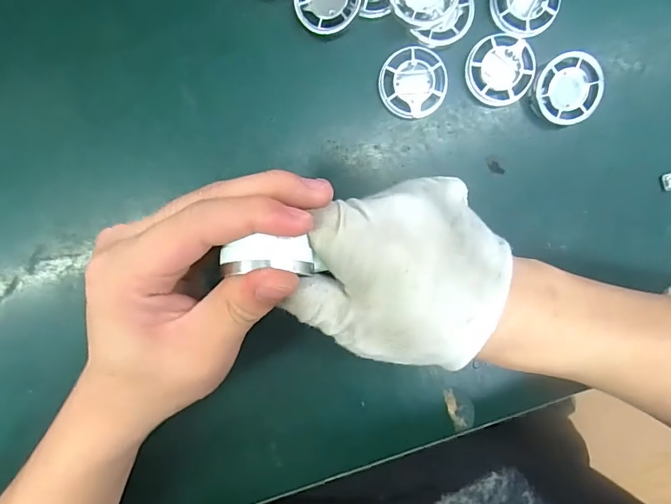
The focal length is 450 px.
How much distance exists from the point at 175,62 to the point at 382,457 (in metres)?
0.276

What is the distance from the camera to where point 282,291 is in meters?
0.176

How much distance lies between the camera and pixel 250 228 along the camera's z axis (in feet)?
0.565

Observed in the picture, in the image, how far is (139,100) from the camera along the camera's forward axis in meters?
0.266

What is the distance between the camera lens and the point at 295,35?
0.262 m

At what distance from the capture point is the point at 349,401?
0.944 ft

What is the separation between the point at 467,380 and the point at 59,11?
345 mm

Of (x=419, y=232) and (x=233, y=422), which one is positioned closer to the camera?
(x=419, y=232)

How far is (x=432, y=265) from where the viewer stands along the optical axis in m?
0.182

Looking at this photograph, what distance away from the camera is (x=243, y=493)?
0.297 meters

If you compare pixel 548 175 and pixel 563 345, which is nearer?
pixel 563 345

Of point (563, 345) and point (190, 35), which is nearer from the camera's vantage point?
point (563, 345)

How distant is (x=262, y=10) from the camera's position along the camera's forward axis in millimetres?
260

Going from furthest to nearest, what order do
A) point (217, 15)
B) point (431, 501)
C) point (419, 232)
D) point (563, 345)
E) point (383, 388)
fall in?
point (431, 501), point (383, 388), point (217, 15), point (563, 345), point (419, 232)

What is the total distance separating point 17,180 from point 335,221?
0.215 m

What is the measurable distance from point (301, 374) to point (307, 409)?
0.84 inches

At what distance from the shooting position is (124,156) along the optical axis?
10.73 inches

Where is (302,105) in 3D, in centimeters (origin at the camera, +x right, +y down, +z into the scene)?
(-2.0, -8.8, 27.2)

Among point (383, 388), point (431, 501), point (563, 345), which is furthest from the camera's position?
point (431, 501)

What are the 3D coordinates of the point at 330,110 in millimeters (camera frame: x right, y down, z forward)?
(-3, -85, 273)

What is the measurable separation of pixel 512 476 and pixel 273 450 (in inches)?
6.90

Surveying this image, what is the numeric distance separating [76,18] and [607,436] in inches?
39.27

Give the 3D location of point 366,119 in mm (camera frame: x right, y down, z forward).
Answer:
(19, -80, 274)
